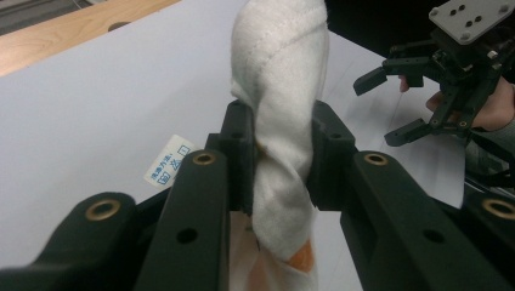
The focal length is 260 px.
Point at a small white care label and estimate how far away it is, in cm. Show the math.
Location: (159, 176)
Opposite edges: (154, 184), (187, 141)
Size in pixels = √((187 − 154)² + (184 − 141)²) = 54 px
Physical size ≈ 5.5 cm
Distance from the camera = focal length × physical size / size in pixels = 260 × 5.5 / 54 = 26.5 cm
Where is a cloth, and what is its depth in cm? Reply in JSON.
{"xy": [279, 49], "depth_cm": 9.1}
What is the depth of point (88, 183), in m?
0.232
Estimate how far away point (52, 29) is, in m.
0.376
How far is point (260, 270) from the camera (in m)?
0.107
